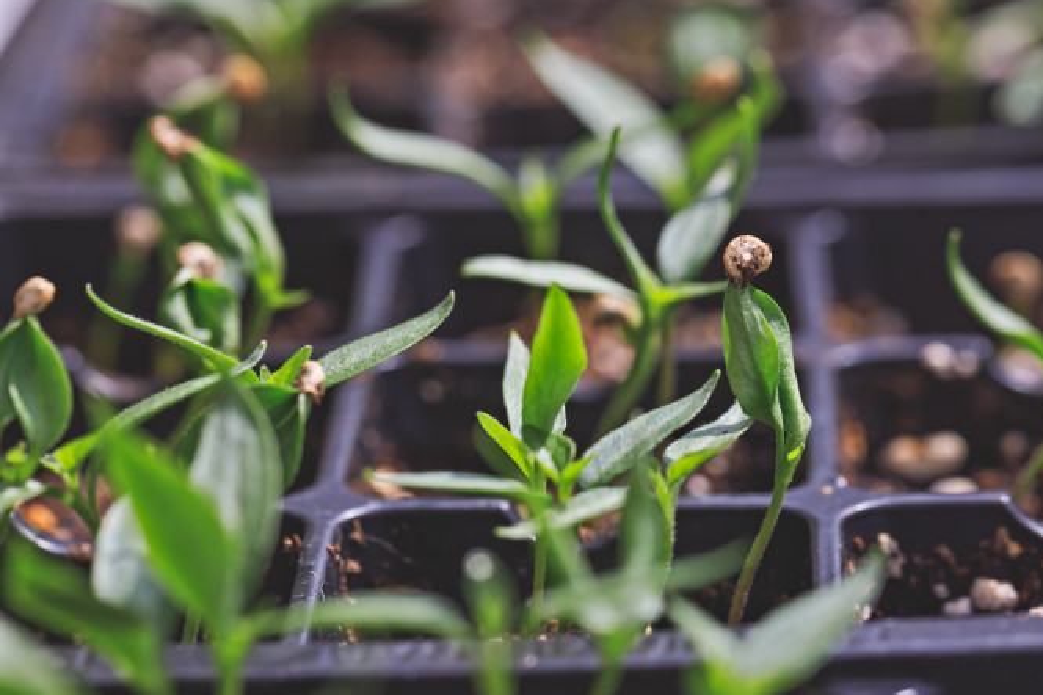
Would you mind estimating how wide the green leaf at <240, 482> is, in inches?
About 0.2 inches.
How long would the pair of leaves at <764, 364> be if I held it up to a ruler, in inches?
It's about 0.5 inches long.
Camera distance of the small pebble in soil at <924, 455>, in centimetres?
The small pebble in soil at <924, 455> sits about 18.8 centimetres away.
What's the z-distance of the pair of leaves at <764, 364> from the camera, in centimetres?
Approximately 14.4 centimetres.
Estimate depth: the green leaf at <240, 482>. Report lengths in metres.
I'd estimate 0.133 metres.
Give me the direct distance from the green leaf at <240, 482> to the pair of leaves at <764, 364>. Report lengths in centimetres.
It comes to 3.7 centimetres.
